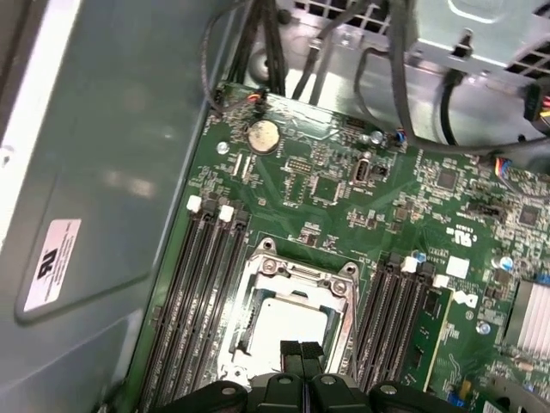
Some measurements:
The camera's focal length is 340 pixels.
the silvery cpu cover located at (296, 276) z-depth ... 21.4cm.
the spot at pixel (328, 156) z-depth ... 22.3cm.
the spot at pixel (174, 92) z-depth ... 17.1cm.
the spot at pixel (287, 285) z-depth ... 21.2cm.
